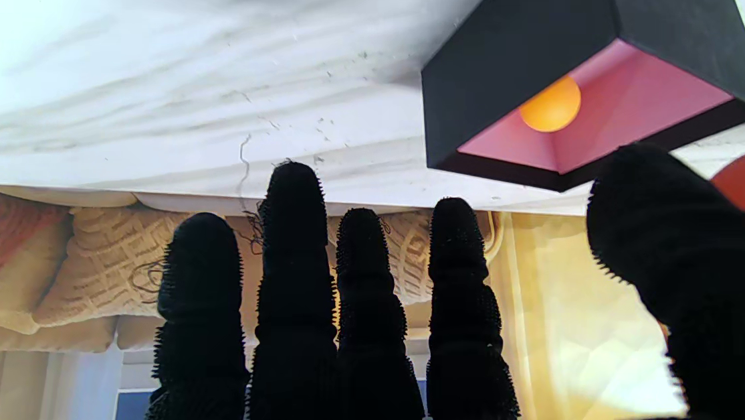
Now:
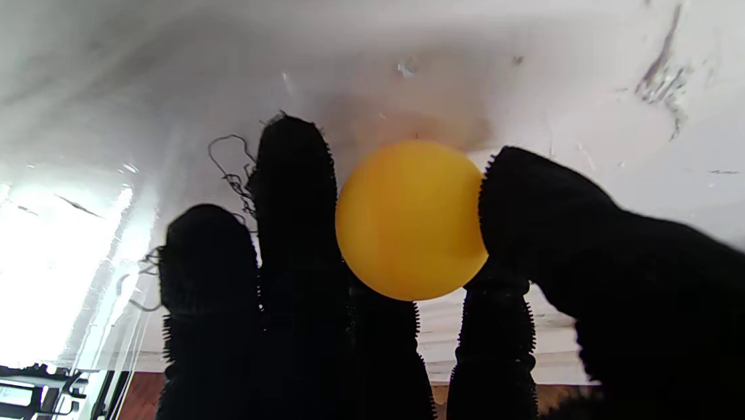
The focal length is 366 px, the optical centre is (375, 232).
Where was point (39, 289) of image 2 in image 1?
out of view
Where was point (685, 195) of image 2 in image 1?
out of view
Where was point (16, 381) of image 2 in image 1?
out of view
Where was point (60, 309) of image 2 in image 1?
out of view
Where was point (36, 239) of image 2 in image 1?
out of view
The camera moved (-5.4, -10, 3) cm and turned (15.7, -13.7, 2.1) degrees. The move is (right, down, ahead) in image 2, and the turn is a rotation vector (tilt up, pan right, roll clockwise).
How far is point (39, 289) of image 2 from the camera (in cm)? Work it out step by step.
Match in image 1: out of view, so can't triangulate
Depth ≈ 20.8 cm
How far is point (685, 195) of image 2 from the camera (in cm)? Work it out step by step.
Match in image 1: out of view, so can't triangulate
Depth ≈ 11.6 cm
